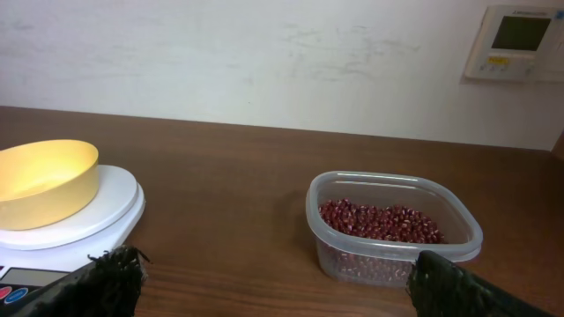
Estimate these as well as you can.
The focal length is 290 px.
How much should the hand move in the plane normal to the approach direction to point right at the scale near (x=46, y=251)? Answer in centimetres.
22.5 to the left, 12.4 down
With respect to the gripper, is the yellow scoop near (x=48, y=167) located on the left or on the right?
left
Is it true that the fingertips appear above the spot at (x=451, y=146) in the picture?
no
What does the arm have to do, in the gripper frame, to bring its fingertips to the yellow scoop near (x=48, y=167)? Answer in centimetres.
27.7 to the left, 8.0 down, 22.8 forward
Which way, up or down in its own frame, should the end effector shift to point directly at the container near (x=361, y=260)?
down
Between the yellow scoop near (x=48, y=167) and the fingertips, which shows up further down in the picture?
the fingertips
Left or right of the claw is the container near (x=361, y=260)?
right
